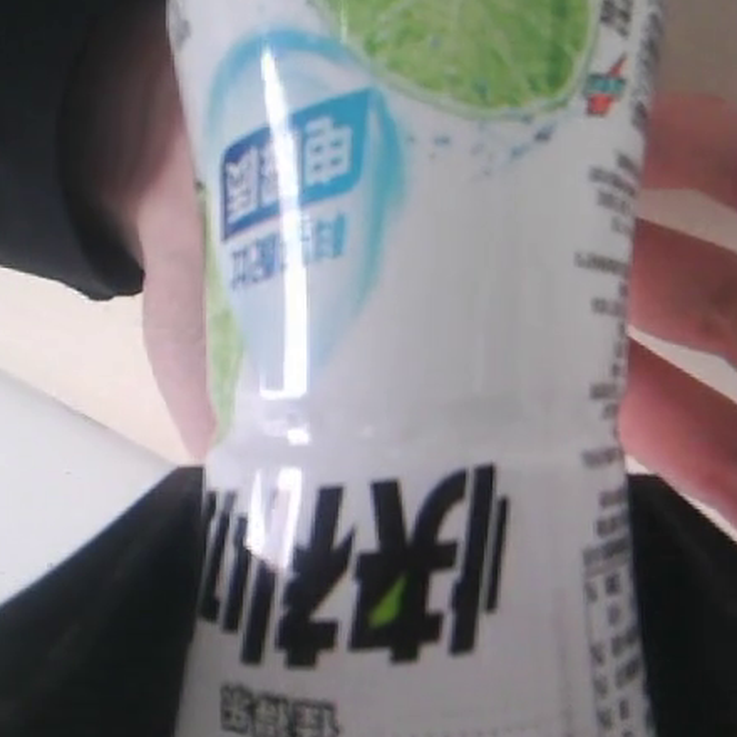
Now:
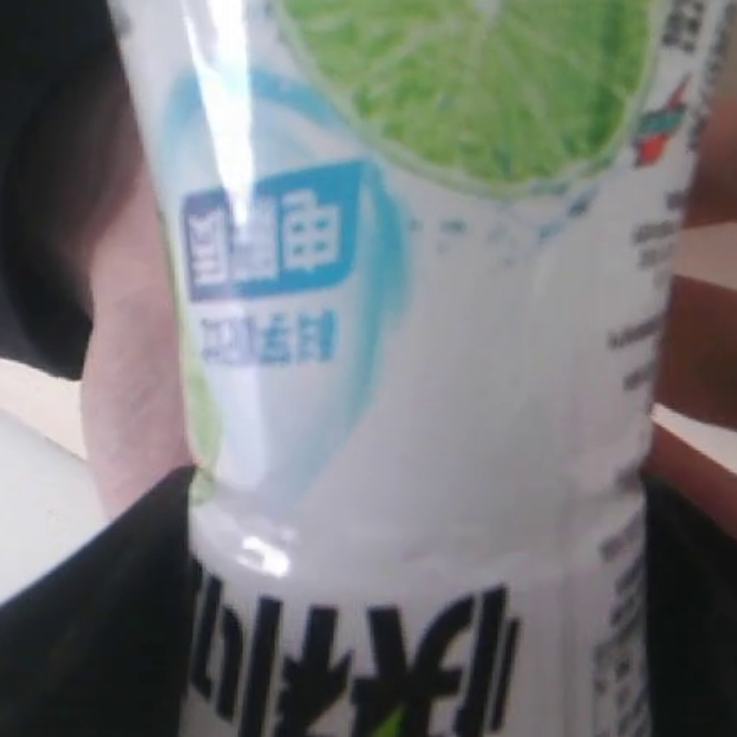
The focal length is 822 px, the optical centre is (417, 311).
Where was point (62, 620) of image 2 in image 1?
on the gripper
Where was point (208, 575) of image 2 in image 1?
moved
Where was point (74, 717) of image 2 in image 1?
on the gripper
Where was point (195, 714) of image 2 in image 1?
moved
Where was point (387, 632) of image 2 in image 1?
moved
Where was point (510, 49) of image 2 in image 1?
moved
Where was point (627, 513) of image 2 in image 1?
moved
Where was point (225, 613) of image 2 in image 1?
moved
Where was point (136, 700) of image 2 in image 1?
on the gripper
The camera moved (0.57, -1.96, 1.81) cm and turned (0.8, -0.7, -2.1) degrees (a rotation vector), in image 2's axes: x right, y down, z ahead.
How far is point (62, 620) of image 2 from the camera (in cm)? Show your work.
Match in image 1: it moves with the camera, so can't triangulate
Estimated depth ≈ 7.7 cm
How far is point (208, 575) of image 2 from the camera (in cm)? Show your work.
Match in image 1: it moved, so can't triangulate
Estimated depth ≈ 8.8 cm
